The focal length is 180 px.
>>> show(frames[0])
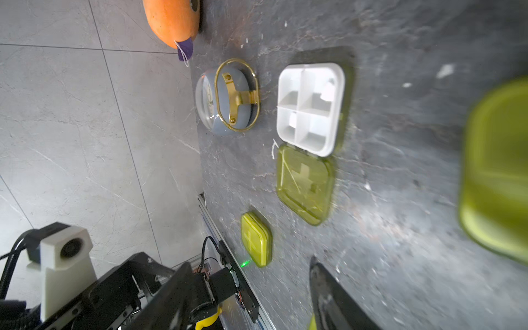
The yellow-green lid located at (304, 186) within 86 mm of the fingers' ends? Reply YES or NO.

NO

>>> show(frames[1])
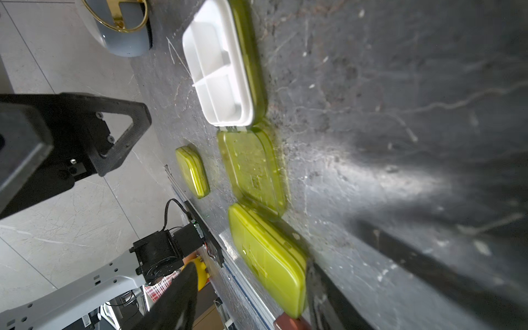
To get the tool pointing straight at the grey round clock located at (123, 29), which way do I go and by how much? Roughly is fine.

149 mm left, 123 mm up

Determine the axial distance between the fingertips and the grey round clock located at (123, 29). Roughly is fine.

approx. 185 mm

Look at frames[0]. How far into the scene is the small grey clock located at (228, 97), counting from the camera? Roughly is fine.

approx. 228 mm

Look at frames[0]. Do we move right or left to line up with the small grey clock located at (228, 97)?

left

